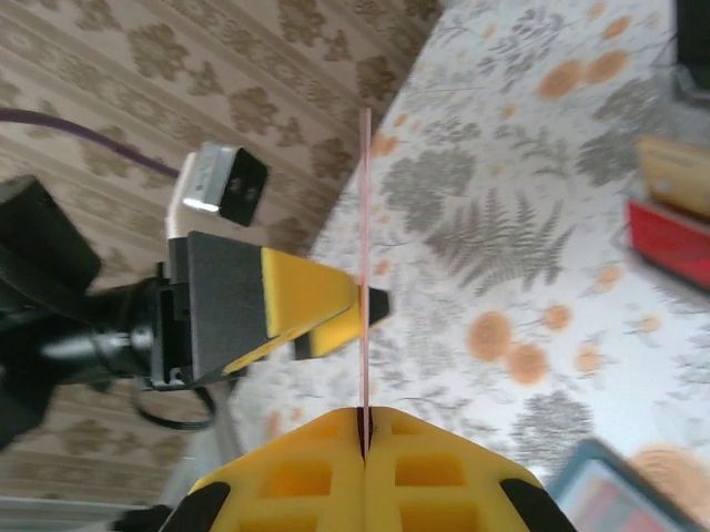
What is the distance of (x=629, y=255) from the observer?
0.918ft

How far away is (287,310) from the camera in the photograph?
167 mm

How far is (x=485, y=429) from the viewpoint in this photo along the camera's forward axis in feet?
1.032

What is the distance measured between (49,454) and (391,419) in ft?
2.580

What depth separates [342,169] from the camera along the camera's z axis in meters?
0.695

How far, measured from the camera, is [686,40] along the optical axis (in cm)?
19.5

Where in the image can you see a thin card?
(364, 255)

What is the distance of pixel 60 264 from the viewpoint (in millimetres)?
220

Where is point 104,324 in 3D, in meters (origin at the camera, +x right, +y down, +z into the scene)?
(-0.138, 0.032, 0.234)

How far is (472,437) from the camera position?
12.62 inches

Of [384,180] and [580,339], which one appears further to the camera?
[384,180]

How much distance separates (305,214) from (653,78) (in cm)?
49.0

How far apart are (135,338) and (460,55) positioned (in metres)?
0.487

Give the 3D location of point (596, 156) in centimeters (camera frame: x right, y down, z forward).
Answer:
(18.1, -8.3, 32.6)

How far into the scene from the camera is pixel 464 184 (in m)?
0.434

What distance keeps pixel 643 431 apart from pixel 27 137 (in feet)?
2.176

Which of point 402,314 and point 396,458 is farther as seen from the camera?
point 402,314

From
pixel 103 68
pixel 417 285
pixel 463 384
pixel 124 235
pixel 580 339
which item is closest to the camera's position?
pixel 580 339
